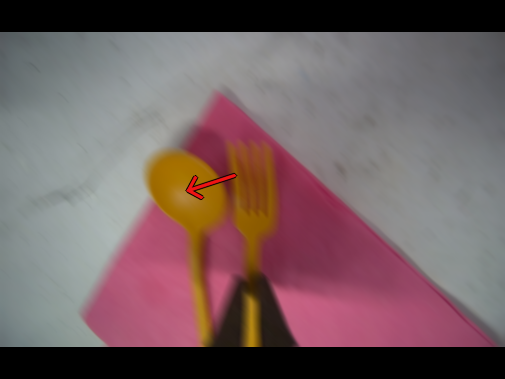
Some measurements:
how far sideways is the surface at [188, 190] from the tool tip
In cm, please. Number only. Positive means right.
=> -2.8
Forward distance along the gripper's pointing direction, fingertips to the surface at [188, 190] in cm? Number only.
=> 1.3
